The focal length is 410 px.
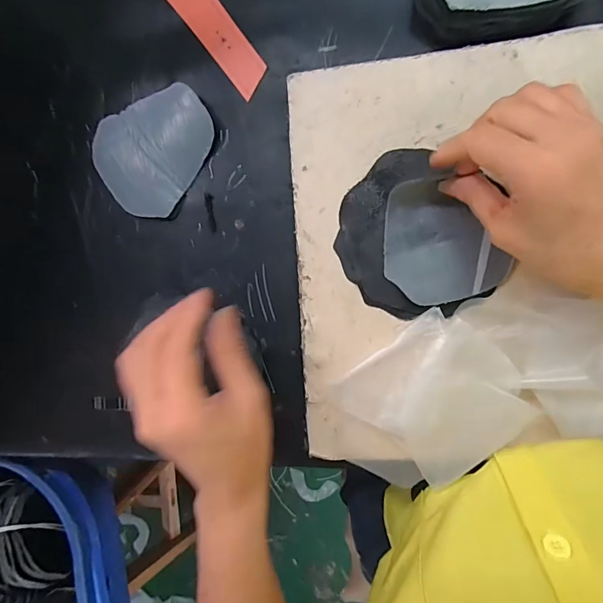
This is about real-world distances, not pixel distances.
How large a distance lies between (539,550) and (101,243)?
0.388 metres

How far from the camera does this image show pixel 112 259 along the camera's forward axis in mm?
371

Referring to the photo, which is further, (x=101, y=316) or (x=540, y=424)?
(x=101, y=316)

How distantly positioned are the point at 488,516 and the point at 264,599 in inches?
5.79

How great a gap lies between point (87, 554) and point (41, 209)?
362 millimetres

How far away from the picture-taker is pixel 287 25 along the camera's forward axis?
333 millimetres

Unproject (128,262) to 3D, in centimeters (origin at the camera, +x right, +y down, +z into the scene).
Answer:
(-15.7, -3.5, 37.0)

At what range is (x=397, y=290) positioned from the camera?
0.963 ft

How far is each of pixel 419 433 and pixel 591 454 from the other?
0.321 feet

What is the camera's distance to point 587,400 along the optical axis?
269mm

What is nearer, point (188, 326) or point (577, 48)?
point (188, 326)

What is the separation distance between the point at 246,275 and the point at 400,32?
22.7 centimetres

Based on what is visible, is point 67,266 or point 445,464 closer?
point 445,464

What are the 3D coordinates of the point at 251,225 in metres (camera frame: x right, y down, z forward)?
(-0.042, -0.064, 0.345)

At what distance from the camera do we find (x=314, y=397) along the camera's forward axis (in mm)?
315

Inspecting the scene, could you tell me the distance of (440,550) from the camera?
231 mm

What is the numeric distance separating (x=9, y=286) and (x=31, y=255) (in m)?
0.041

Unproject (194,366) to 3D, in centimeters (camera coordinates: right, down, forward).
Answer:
(-6.0, 3.7, 23.1)

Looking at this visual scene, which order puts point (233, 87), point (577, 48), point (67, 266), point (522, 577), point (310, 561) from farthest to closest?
point (310, 561)
point (67, 266)
point (233, 87)
point (577, 48)
point (522, 577)

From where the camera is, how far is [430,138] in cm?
29.5

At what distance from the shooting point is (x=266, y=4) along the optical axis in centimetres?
33.6

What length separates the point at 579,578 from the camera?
19.3 centimetres

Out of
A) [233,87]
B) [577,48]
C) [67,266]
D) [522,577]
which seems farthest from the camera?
[67,266]
